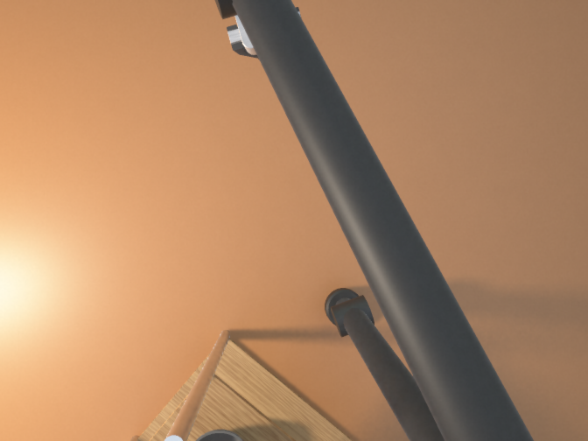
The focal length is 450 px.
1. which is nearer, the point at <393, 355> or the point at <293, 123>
point at <293, 123>
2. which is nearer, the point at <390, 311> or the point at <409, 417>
point at <390, 311>
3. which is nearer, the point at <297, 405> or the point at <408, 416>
point at <408, 416>
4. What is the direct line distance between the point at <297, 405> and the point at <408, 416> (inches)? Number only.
18.4
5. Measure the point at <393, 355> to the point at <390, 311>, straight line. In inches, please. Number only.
14.3
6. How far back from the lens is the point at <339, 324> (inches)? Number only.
30.8
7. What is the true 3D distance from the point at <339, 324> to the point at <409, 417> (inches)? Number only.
12.3
